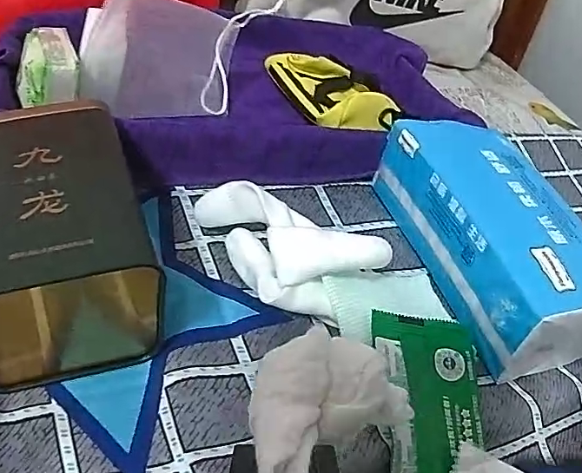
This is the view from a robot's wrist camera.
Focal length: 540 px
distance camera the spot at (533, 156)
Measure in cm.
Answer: That's 43.3 cm.
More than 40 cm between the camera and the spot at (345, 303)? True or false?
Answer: False
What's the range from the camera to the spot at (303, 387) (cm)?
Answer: Around 13.1 cm.
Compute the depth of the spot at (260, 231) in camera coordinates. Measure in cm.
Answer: Around 27.5 cm.
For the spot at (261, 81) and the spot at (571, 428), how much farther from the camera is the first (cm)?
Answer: The spot at (261, 81) is farther by 18.1 cm.
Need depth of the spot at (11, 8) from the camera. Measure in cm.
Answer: Roughly 39.3 cm from the viewpoint.
